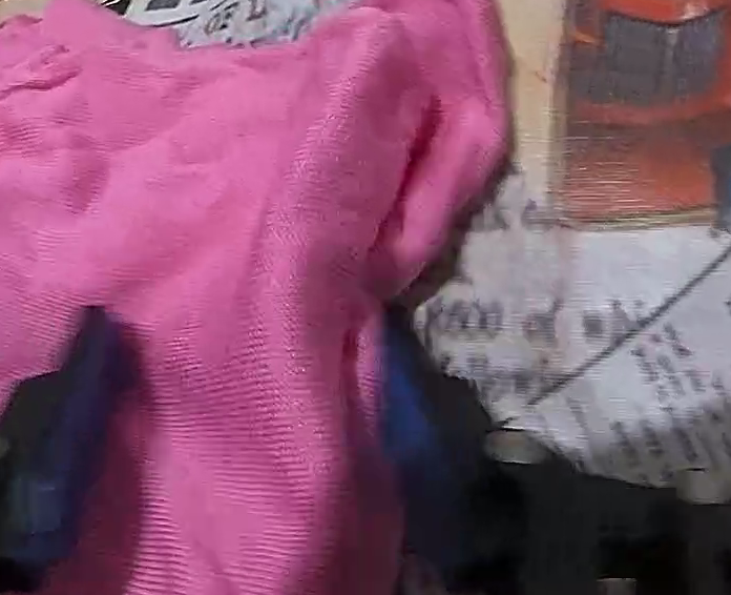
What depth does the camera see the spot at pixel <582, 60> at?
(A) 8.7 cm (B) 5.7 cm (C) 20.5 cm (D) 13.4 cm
(D)
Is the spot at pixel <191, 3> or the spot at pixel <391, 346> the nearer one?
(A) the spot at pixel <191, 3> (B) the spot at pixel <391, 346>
(B)
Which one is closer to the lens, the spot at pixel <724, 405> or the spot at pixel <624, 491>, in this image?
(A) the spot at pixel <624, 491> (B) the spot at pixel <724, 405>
(A)
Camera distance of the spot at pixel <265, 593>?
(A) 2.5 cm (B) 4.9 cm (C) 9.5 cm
(C)
